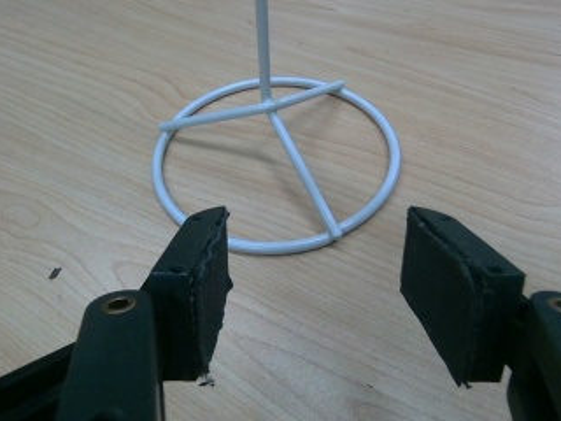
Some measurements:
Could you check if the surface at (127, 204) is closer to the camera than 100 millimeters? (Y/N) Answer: N
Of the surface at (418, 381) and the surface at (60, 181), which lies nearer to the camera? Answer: The surface at (418, 381)
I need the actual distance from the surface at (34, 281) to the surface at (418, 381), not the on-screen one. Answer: Around 167 millimeters
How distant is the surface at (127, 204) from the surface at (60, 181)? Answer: Around 45 millimeters
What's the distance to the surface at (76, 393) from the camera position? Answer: Around 49 millimeters
